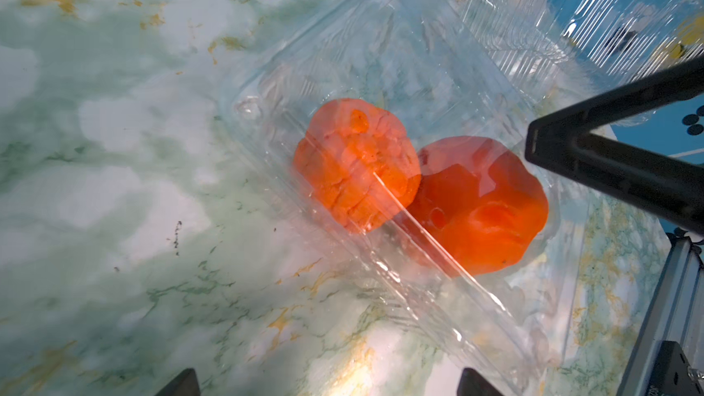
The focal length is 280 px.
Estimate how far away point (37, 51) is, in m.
0.12
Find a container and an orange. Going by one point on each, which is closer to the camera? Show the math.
Container: at (393, 53), depth ≈ 22.9 cm
Orange: at (355, 157), depth ≈ 12.7 cm
Comparison: 12.7 < 22.9
Closer to the camera: orange
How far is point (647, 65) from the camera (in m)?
0.39
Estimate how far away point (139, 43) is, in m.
0.14
